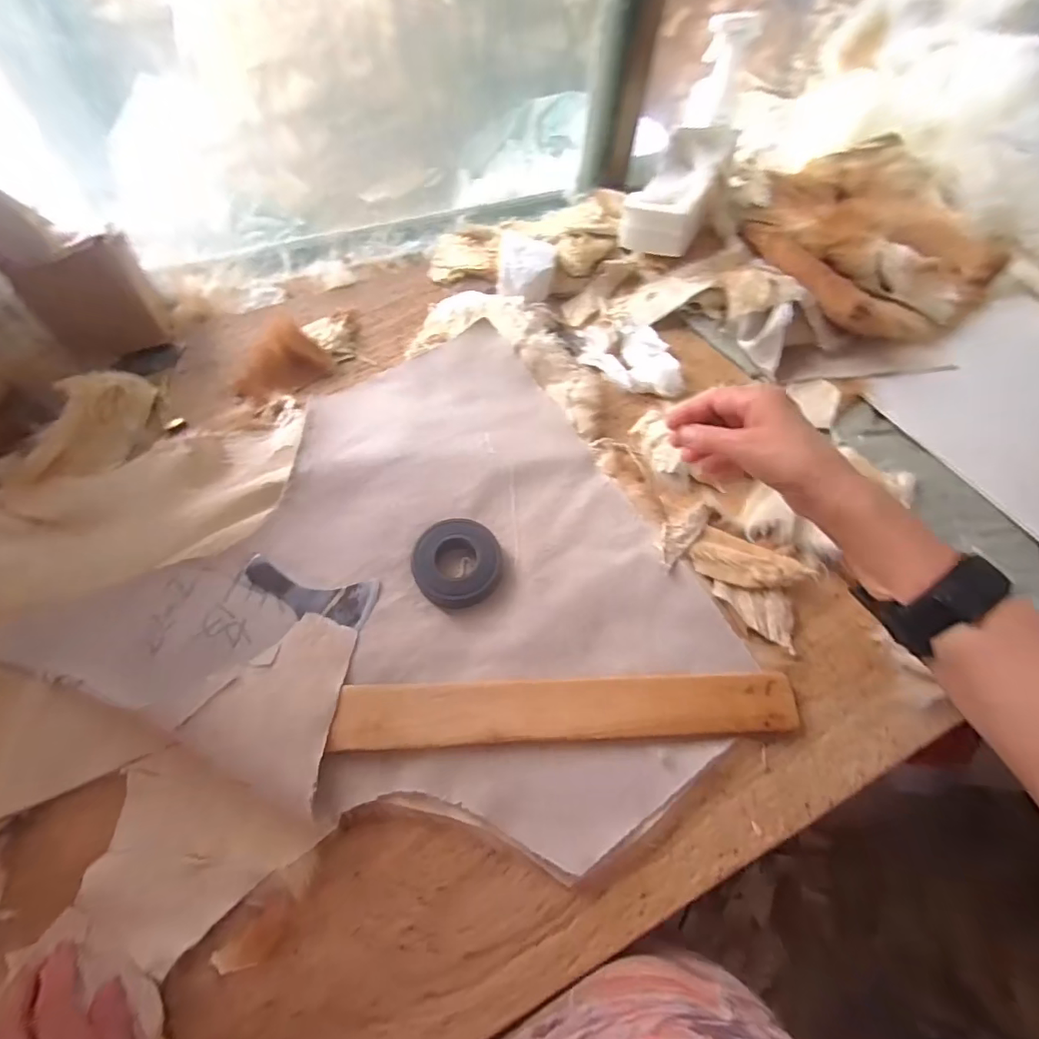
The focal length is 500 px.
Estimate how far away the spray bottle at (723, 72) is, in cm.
81.0
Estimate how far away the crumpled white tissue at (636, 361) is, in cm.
64.5
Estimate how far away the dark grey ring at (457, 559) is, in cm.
49.9
